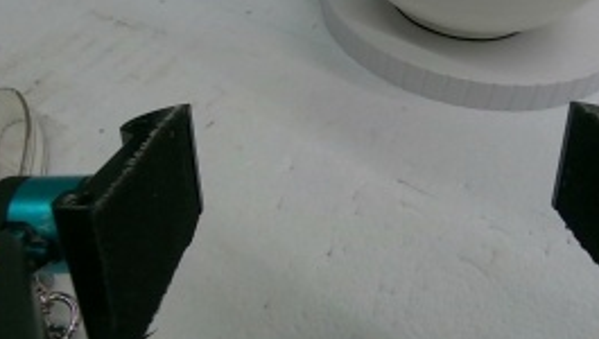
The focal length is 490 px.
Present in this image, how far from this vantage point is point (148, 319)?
0.291ft

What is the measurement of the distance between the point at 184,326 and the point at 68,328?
0.03 m

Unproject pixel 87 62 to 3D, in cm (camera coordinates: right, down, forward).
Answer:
(-10.0, -5.1, 23.9)

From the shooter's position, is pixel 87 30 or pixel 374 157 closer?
pixel 374 157

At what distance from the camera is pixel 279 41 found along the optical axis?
0.25 m

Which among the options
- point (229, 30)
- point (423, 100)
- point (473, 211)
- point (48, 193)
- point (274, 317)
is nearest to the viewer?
point (48, 193)

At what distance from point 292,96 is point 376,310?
106 millimetres

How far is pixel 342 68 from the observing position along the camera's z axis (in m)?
0.23

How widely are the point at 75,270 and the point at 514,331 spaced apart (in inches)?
4.91

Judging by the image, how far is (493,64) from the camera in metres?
0.21

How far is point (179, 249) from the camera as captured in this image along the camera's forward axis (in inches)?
4.03

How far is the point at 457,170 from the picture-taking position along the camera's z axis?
18.8cm

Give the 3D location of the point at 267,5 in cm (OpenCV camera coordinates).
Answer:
(-1.7, -9.0, 27.0)

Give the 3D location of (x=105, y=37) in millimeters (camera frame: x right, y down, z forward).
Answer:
(-96, -66, 252)

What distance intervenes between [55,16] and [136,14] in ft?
0.14

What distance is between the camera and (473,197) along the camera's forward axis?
0.18 meters

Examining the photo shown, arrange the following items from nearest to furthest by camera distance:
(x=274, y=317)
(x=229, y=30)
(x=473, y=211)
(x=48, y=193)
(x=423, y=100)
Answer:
(x=48, y=193), (x=274, y=317), (x=473, y=211), (x=423, y=100), (x=229, y=30)

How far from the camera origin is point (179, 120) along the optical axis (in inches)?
4.09

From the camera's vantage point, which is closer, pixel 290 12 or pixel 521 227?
pixel 521 227

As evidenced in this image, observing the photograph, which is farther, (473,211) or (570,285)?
(473,211)

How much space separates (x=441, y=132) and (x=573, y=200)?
108mm

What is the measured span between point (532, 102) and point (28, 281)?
203 millimetres

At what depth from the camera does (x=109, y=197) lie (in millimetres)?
78
